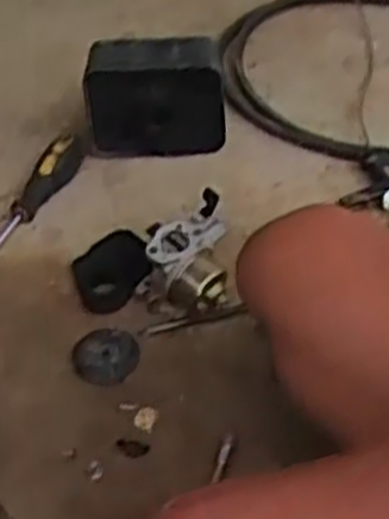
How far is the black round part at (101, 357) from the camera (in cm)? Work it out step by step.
Endpoints: (71, 357), (139, 357)
Physical size ≈ 5.6 cm
Size in the image = 139 - 71 = 68 px
Focal length ≈ 950 px
Distance = focal length * physical size / size in the image = 950 * 5.6 / 68 = 78.2 cm
